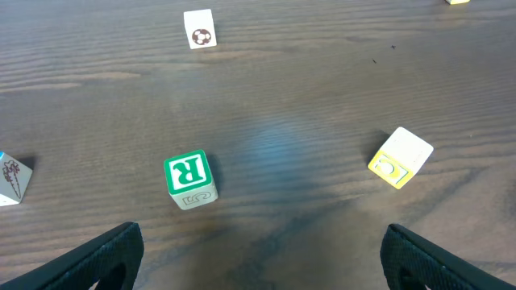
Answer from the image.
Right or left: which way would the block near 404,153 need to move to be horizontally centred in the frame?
Left.

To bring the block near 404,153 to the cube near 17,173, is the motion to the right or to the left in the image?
Left.

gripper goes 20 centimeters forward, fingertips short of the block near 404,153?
No.

